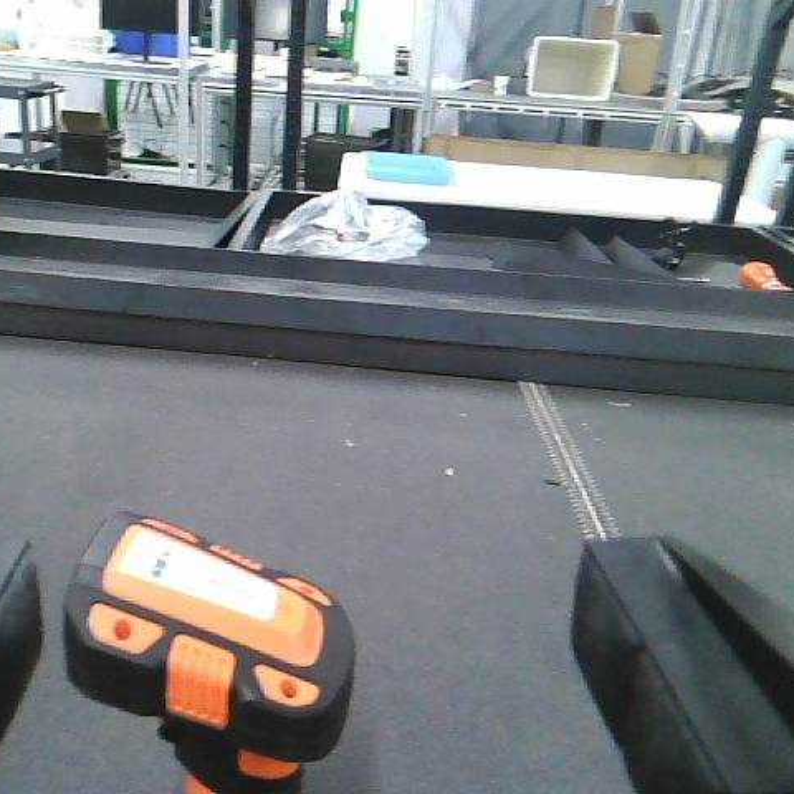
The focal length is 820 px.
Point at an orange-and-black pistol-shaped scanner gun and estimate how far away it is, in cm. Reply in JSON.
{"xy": [199, 637], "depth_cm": 27.6}
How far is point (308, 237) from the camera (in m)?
1.57
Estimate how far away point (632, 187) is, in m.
2.18
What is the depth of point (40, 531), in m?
0.60
